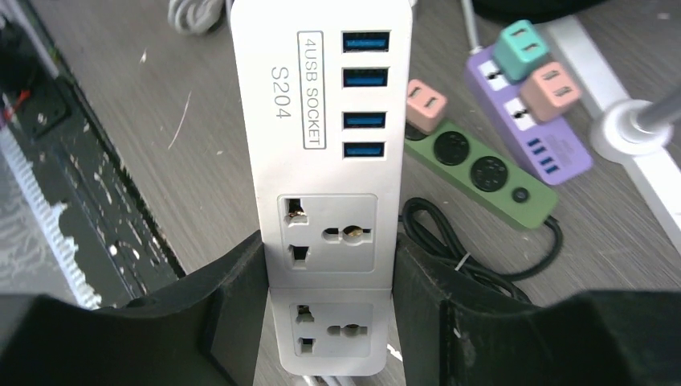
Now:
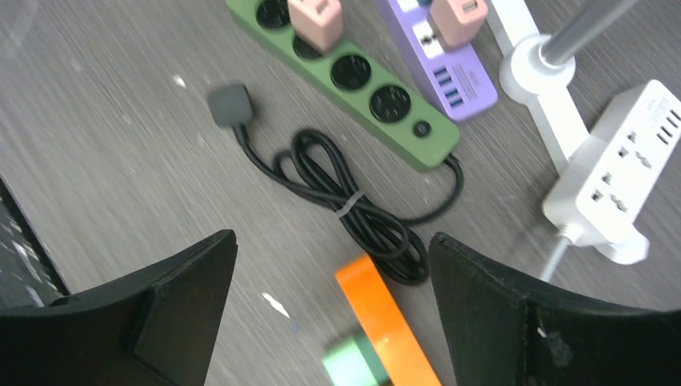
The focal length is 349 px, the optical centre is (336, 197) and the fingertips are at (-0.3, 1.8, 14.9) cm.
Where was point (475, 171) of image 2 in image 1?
[572, 228]
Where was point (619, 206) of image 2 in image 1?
out of view
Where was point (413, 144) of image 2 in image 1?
[513, 208]
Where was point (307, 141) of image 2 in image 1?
[416, 209]
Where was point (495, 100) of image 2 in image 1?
[589, 165]
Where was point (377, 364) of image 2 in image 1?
out of view
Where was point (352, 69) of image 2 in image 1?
[452, 146]
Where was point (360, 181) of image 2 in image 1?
[464, 241]
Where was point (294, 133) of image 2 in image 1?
[404, 202]
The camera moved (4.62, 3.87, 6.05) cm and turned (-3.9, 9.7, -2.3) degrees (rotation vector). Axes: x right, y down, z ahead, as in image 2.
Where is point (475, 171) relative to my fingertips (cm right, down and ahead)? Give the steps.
In image 1: (572, 228)
Lens distortion: small
Without the rotation = (572, 228) rotated by (3.9, -9.7, 2.3) degrees = (493, 210)
Disparity in y = 210 - 171 = 39 px
Pixels from centre = 210 - 197 = 13 px
Depth = (focal length × move down - pixels from centre × move ahead) / disparity = (349 × 3.87 - 13 × 6.05) / 39 = (1350.63 - 78.65) / 39 = 1271.98 / 39 = 32.6 cm
Right of the camera = (x - centre x) × depth / focal length = (475 - 336) × 32.6 / 349 = 13.0 cm
Down from the camera = (y - centre y) × depth / focal length = (171 - 197) × 32.6 / 349 = -2.4 cm
From the fingertips = (right, down, depth) - fingertips = (13.0, -2.4, 32.6) - (-0.3, 1.8, 14.9) = (13.3, -4.2, 17.7) cm
Would the fingertips close on that exact spot? no
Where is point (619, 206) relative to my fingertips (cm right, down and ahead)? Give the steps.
In image 1: out of view, so can't triangulate
Depth ≈ 26.3 cm
Right of the camera ≈ 21.7 cm
Down from the camera ≈ 0.7 cm
From the fingertips = (right, down, depth) - fingertips = (21.7, 0.7, 26.3) - (-0.3, 1.8, 14.9) = (22.0, -1.1, 11.4) cm
Would the fingertips close on that exact spot? no
